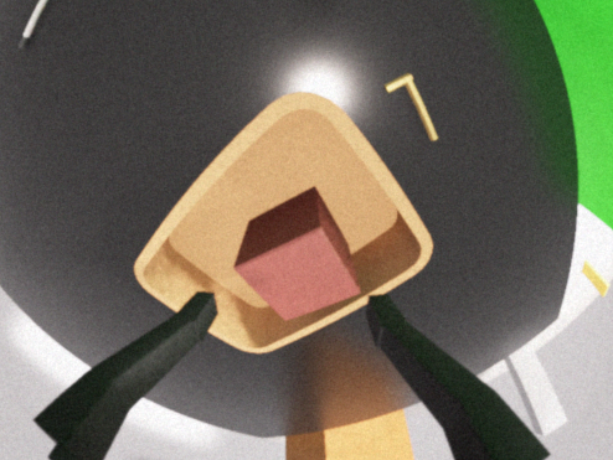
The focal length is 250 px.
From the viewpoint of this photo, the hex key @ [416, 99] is 13.2 cm away.
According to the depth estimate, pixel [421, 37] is 11.2 cm from the camera.
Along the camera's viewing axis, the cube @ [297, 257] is 12.9 cm out.
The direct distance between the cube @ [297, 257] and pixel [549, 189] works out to 27.2 cm.
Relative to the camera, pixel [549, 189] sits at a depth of 16.9 cm.
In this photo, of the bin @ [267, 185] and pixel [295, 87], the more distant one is the bin @ [267, 185].
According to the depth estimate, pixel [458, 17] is 10.0 cm from the camera.
